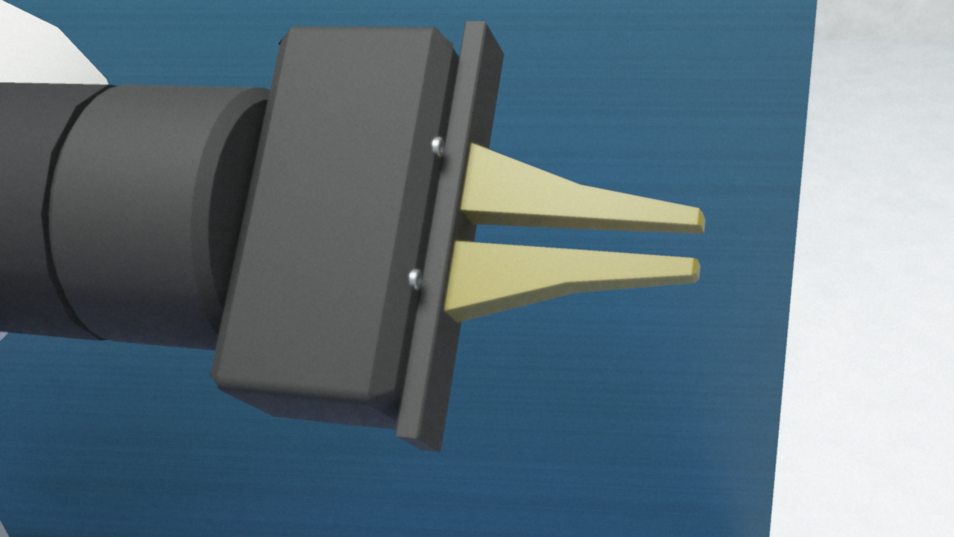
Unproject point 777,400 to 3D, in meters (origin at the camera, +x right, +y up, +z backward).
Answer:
(0.152, -0.067, -0.676)

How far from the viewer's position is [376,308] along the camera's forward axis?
313 millimetres

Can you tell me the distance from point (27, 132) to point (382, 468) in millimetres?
419

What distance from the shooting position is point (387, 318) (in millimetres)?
313

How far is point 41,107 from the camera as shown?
13.55 inches

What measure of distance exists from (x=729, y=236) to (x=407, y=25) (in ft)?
0.59

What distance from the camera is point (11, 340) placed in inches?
28.11

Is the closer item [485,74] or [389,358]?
[389,358]

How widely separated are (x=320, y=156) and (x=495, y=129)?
11.63 inches

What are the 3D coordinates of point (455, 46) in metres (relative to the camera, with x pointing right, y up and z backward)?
(-0.010, 0.100, -0.601)

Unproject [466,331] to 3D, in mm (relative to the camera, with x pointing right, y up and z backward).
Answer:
(-5, -32, -677)

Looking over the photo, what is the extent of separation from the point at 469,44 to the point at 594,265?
0.07 m

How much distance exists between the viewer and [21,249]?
335mm

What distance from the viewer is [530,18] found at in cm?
59.1

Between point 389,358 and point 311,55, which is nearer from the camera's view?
point 389,358

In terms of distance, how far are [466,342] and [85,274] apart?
0.36 metres

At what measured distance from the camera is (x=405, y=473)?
728 mm

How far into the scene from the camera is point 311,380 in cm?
31.2

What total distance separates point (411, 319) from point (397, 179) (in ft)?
0.11

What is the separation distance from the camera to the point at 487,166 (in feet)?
1.09

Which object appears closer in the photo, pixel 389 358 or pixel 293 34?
pixel 389 358
